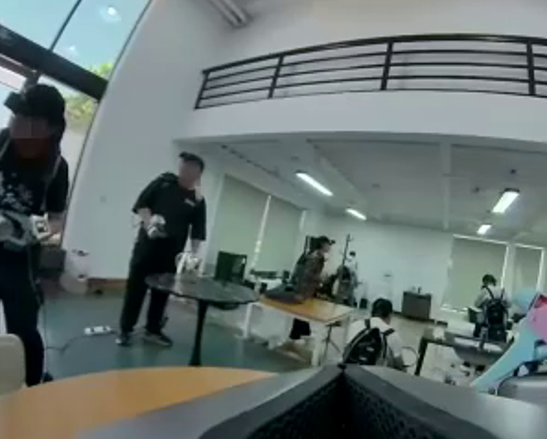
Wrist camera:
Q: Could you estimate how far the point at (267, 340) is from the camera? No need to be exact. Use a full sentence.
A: The point at (267, 340) has a depth from the camera of 285 cm.
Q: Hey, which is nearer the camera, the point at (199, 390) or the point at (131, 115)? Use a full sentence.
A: Comparing the point at (199, 390) and the point at (131, 115), the smaller distance from the camera belongs to the point at (199, 390).
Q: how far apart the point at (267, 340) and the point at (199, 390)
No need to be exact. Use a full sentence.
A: The direct distance between the point at (267, 340) and the point at (199, 390) works out to 252 cm.
